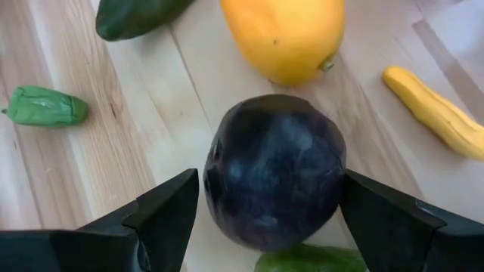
To grasp the small green chili, the gripper must open about 2.2 centimetres.
From the viewpoint of this photo, the small yellow pepper is 12.3 centimetres away.
The distance of the small green chili seen at (45, 106) from the small yellow pepper seen at (435, 113) is about 21.3 centimetres.
The depth of the cucumber is 13.9 centimetres.
